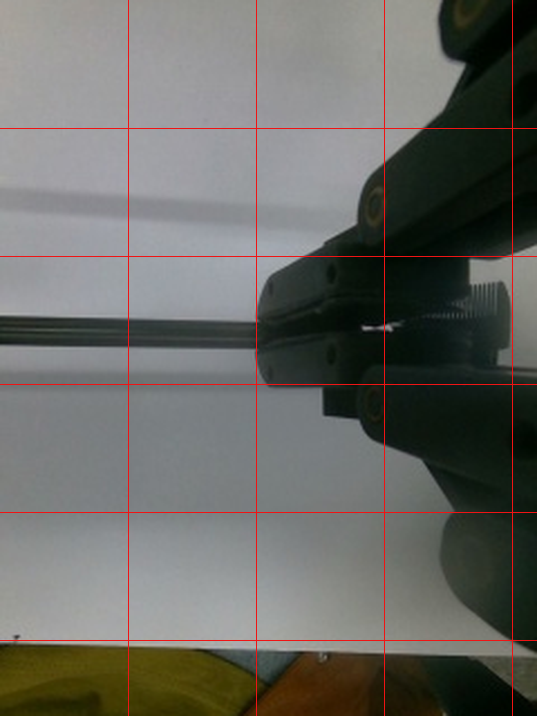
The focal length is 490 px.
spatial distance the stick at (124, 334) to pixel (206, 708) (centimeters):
20
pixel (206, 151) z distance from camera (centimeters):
16
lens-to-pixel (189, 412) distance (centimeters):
16
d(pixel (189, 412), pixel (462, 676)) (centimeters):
34
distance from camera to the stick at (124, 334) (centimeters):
11
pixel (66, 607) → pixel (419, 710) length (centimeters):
27
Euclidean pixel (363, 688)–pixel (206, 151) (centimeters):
29
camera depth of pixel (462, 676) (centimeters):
35
